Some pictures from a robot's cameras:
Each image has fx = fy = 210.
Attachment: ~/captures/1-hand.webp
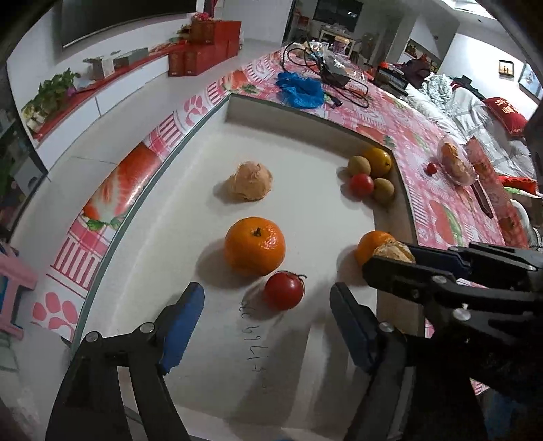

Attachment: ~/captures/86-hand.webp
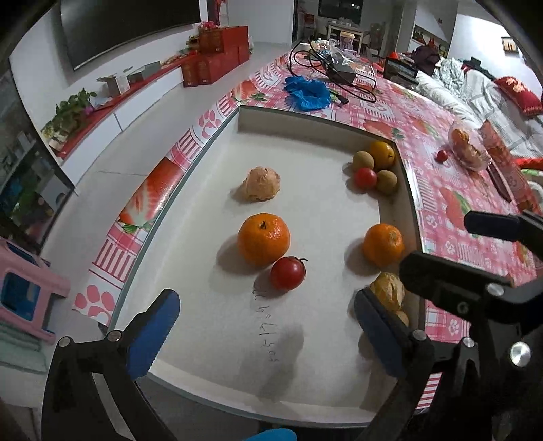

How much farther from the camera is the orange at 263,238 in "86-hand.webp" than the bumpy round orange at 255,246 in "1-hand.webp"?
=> 2.4 cm.
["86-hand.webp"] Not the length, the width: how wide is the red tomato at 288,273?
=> About 2.4 cm.
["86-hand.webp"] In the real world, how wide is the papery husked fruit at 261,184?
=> About 3.1 cm.
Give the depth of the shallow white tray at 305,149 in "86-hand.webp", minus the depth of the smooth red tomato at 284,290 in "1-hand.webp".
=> 12.2 cm.
